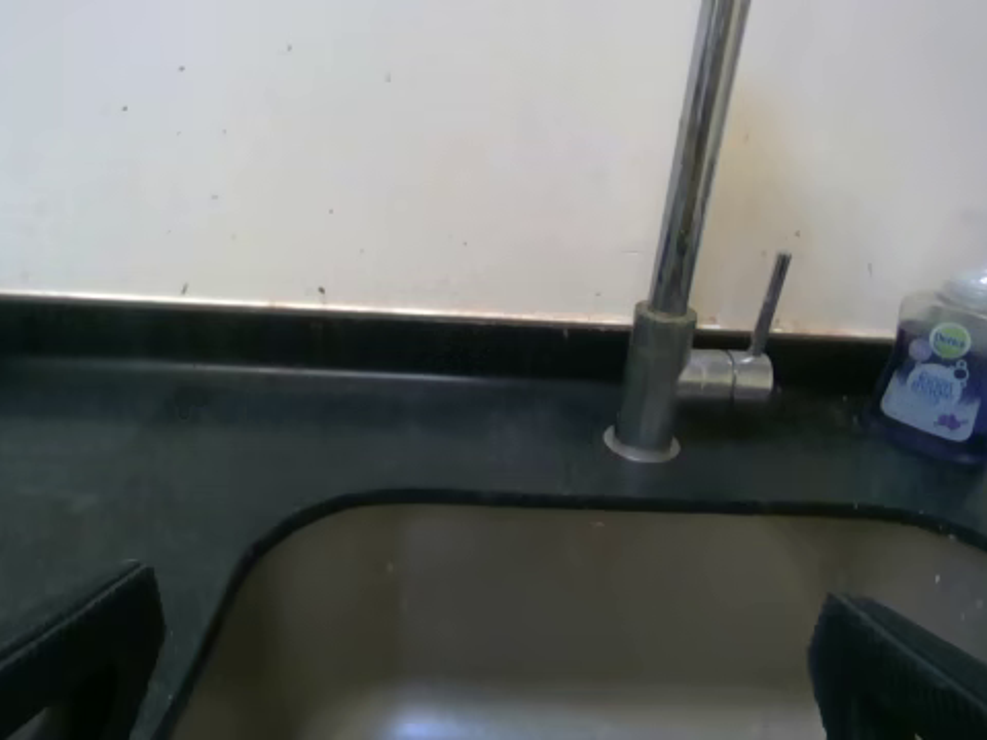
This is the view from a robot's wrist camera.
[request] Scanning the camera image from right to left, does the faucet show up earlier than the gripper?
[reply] Yes.
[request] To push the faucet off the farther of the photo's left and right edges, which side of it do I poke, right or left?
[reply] Right.
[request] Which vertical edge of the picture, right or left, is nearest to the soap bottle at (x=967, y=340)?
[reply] Right.
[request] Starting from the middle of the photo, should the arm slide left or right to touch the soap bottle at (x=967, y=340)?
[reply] Right.
